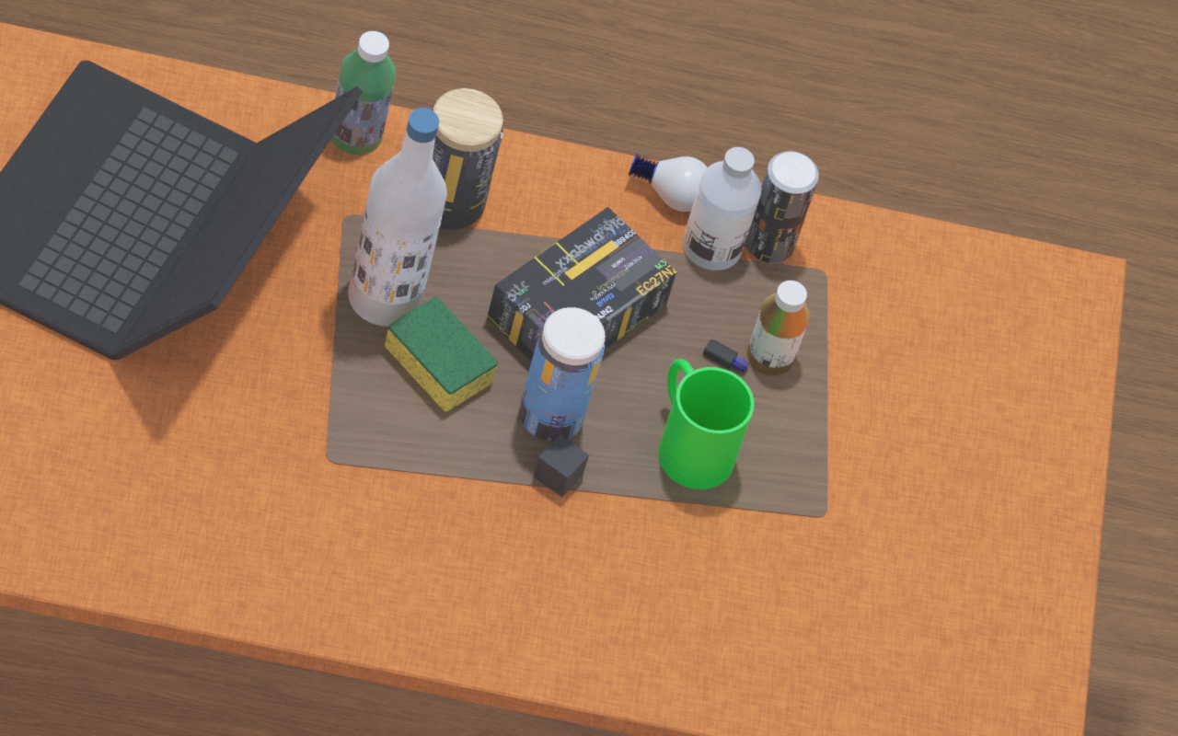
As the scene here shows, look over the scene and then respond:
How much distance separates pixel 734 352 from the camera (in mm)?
4859

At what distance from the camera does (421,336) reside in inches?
188.10

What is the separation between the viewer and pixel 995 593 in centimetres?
476.5

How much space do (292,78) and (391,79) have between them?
1074 millimetres

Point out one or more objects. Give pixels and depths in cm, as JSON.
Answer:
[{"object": "bottle", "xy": [722, 212], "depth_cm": 484.5}]

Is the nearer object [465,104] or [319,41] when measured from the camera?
[465,104]

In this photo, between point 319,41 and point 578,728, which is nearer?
point 578,728

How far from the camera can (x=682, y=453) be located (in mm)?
4735

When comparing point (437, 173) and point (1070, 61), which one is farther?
point (1070, 61)

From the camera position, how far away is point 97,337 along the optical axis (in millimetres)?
4748

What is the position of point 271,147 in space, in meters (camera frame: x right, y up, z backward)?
(-0.325, 0.225, -4.852)

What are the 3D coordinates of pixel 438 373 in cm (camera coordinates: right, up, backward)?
(-15.1, -0.5, -475.6)

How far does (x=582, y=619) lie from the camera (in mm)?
4670

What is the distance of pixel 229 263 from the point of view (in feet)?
15.246

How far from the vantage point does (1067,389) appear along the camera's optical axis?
193.68 inches

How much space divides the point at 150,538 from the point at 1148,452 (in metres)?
1.616

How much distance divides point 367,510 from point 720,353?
0.415 m

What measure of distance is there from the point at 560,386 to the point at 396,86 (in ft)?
4.323
